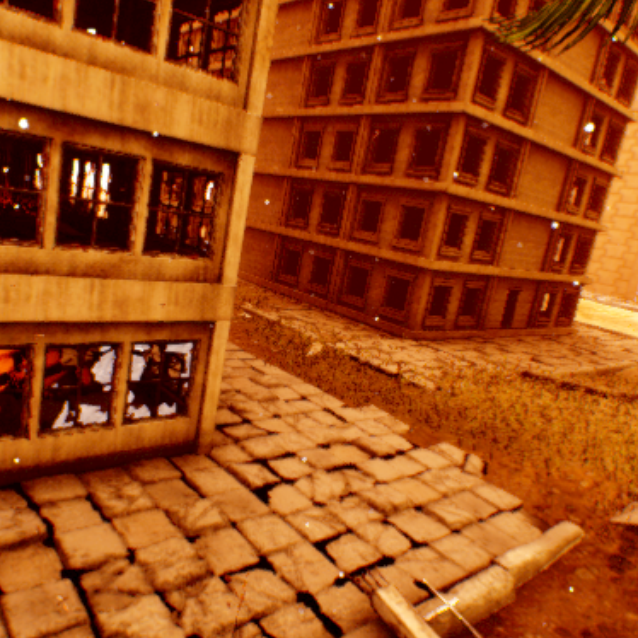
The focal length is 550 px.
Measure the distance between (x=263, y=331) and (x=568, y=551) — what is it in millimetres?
12687

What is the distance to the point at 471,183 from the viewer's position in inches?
929

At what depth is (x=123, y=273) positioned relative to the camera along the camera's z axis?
859 centimetres

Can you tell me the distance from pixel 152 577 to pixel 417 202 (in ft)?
64.1

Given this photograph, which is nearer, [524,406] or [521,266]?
[524,406]

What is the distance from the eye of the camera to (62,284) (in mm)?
7863

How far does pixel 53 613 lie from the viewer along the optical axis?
5951mm

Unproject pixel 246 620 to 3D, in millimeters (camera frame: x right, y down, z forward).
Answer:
(-900, 3640, 6583)

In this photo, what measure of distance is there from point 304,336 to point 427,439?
7.92 m

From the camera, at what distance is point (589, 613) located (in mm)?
8435

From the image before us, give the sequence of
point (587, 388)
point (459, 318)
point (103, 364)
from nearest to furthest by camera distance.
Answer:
point (103, 364) → point (587, 388) → point (459, 318)

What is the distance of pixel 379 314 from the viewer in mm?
25148

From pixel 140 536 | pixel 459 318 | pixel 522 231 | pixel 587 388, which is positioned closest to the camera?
pixel 140 536

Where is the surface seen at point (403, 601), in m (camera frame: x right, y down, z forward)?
(1.00, 3.45, 6.79)

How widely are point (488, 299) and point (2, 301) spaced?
22986mm

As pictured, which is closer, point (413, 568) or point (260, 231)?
point (413, 568)

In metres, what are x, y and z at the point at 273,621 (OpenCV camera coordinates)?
(-0.58, 3.70, 6.67)

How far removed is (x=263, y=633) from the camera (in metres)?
6.46

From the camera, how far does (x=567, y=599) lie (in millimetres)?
8661

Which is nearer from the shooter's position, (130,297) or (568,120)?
(130,297)

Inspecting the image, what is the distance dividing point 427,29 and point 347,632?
22.9 m

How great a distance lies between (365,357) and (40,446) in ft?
39.2

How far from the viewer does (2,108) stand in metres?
6.89
